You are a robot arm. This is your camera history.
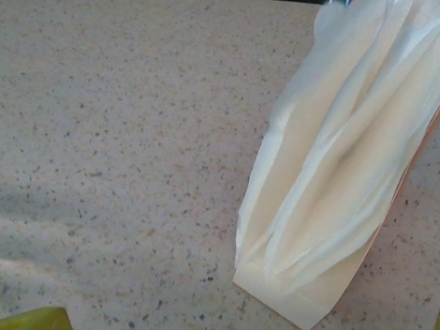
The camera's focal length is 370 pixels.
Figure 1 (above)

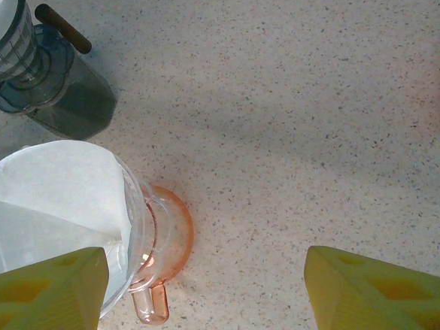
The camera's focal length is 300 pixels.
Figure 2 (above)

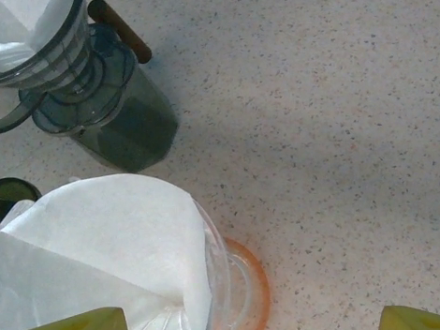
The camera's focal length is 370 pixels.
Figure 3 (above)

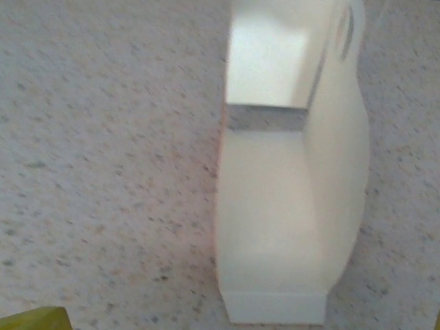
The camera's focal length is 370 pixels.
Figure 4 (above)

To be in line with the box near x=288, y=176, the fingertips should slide 2.3 centimeters right.
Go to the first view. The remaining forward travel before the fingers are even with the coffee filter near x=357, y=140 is 6.6 centimeters.
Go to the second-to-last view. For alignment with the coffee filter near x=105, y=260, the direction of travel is left.
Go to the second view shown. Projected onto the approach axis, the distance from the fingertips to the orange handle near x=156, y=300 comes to 11.4 centimeters.
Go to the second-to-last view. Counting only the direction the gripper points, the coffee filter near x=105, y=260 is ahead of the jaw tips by 8.2 centimeters.
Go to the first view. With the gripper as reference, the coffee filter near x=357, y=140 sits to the right.
